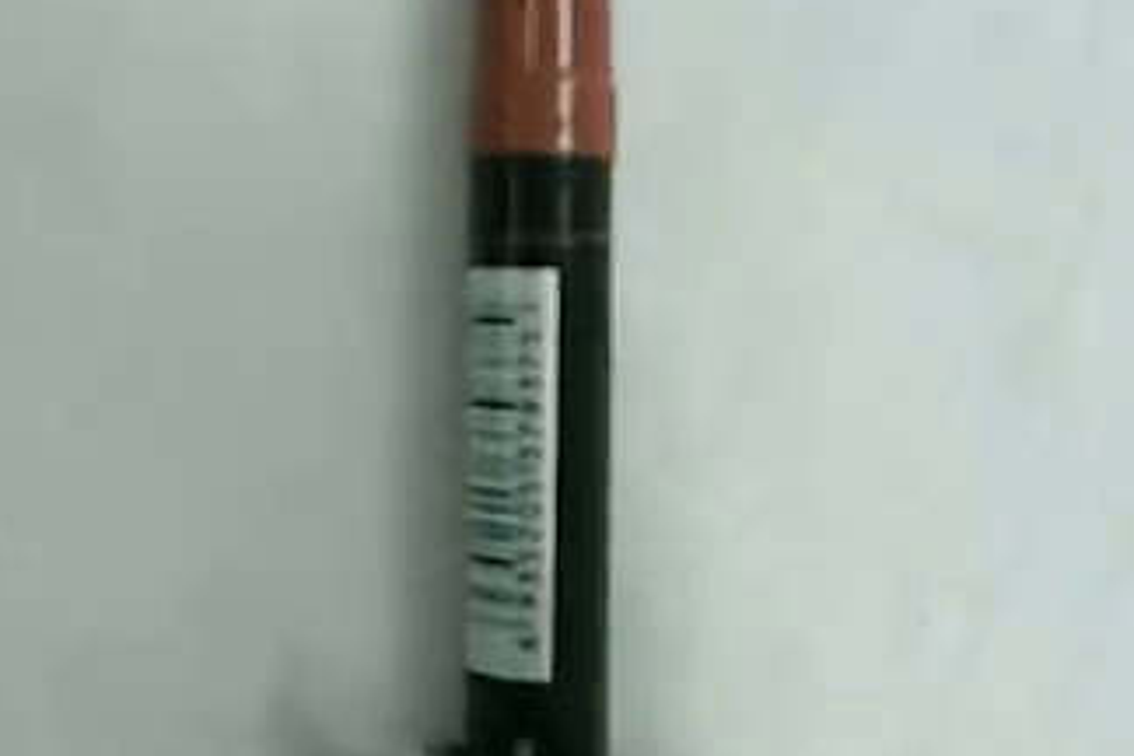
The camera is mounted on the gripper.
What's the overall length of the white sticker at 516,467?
33 mm

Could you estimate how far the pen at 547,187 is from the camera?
125 mm

